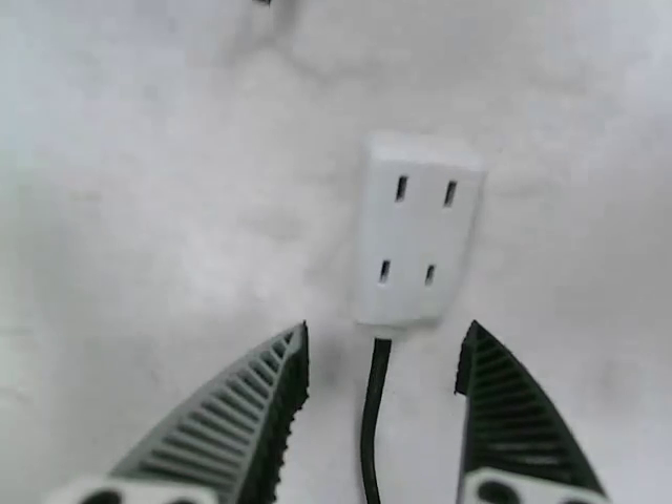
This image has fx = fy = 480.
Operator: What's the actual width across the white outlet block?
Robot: I'd say 31 mm.
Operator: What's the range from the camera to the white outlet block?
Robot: The camera is 126 mm from the white outlet block.
